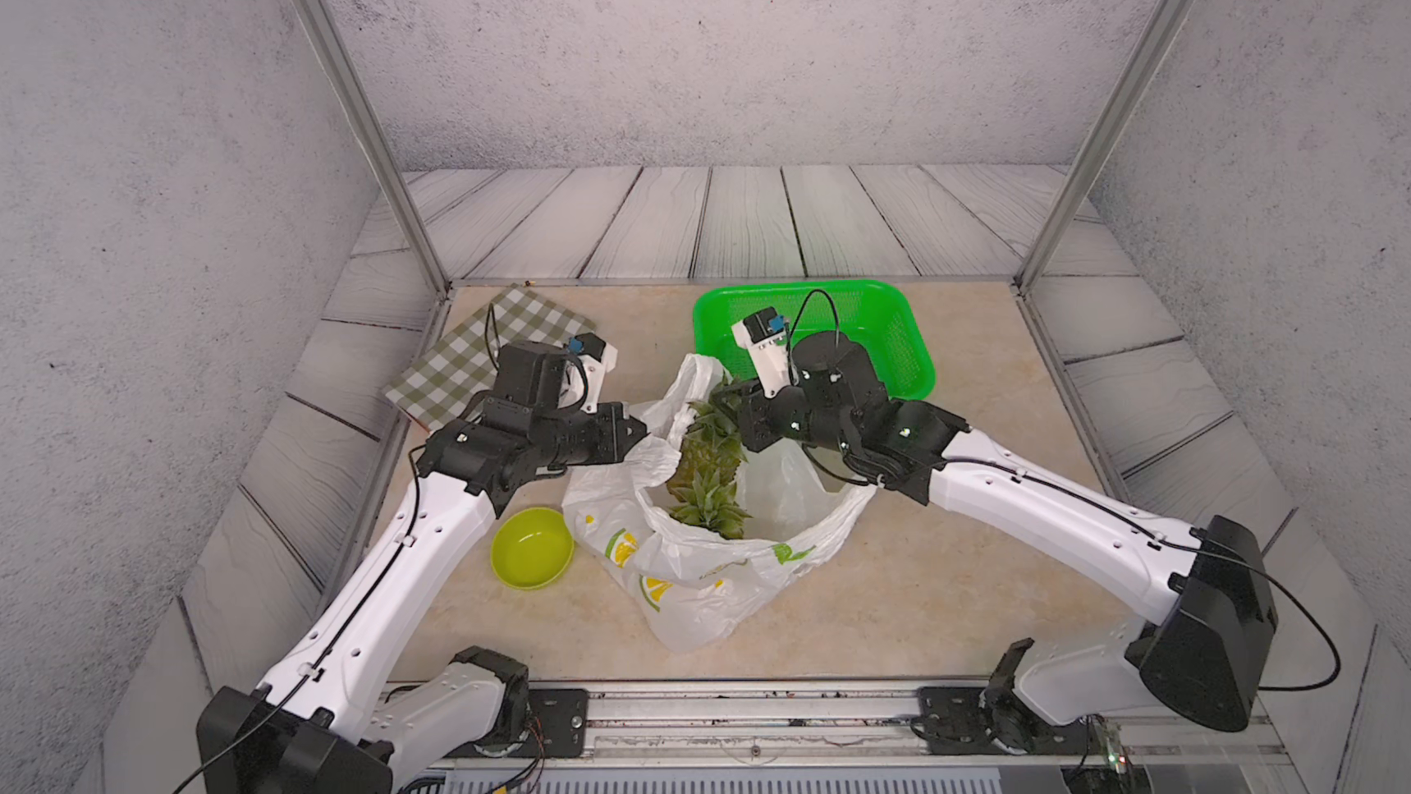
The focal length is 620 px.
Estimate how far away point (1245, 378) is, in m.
0.775
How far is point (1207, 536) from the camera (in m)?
0.439
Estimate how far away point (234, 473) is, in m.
0.724
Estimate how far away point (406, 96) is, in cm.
97.7
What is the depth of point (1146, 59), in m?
0.907
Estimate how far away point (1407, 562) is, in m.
0.598
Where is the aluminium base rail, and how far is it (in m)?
(955, 719), 0.744 m
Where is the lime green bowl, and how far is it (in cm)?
(533, 549), 86.3 cm
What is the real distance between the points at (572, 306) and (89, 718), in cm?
82.1
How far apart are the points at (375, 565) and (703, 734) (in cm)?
49.0
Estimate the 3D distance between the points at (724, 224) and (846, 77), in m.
0.338
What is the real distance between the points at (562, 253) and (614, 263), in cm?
10.3
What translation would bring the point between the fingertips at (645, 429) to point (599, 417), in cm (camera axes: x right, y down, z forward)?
-4.2, -2.8, -9.0
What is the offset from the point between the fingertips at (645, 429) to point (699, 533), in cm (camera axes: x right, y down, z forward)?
6.7, 9.9, -8.4
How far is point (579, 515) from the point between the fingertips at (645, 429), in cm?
15.2
